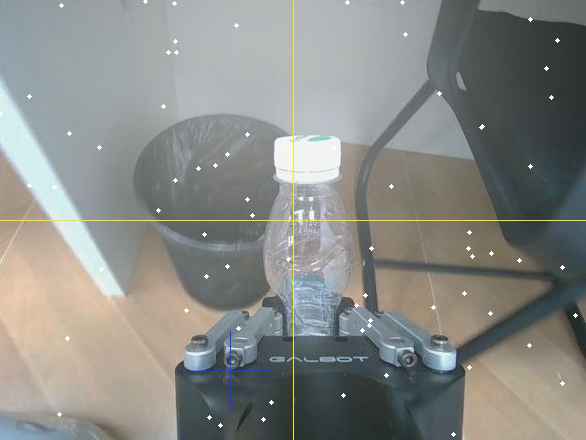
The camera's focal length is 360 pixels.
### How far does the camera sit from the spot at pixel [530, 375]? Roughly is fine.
I'd estimate 62 cm.

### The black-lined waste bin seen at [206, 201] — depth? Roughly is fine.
Maybe 65 cm.

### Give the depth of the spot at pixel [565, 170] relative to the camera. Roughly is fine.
27 cm, roughly.

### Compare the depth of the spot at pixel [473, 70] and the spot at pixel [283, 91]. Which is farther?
Probably the spot at pixel [283, 91].

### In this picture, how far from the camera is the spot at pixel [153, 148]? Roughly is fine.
Approximately 50 cm.

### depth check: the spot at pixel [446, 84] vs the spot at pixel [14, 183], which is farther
The more distant is the spot at pixel [14, 183].

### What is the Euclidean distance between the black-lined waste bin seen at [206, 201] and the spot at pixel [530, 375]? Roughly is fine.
About 65 cm, straight-line.

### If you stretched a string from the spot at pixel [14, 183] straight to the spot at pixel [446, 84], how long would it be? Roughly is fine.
79 cm

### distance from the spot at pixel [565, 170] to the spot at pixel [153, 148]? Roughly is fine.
Somewhere around 46 cm.

